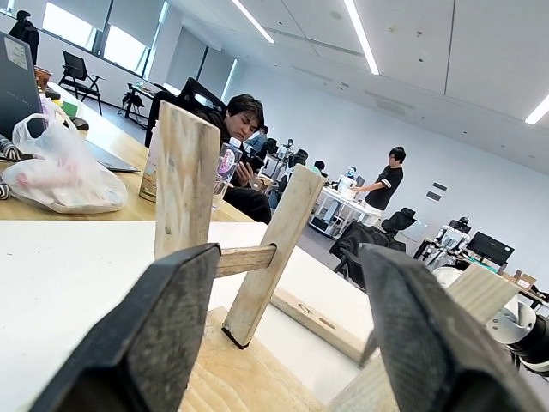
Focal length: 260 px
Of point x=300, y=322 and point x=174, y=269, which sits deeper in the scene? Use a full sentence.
For point x=300, y=322 versus point x=174, y=269, the deeper object is point x=300, y=322.

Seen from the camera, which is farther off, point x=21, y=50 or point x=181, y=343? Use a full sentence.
From the camera's viewpoint, the farther of point x=21, y=50 and point x=181, y=343 is point x=21, y=50.

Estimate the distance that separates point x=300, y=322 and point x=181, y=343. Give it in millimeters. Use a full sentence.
The distance separating point x=300, y=322 and point x=181, y=343 is roughly 374 millimeters.

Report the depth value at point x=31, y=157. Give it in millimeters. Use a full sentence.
Point x=31, y=157 sits 428 millimeters from the camera.

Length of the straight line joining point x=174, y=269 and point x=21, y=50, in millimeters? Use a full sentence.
Point x=174, y=269 and point x=21, y=50 are 657 millimeters apart.

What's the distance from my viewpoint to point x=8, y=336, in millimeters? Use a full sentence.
The camera sees point x=8, y=336 at a depth of 218 millimeters.

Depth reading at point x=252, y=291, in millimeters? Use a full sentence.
The range from the camera to point x=252, y=291 is 266 millimeters.

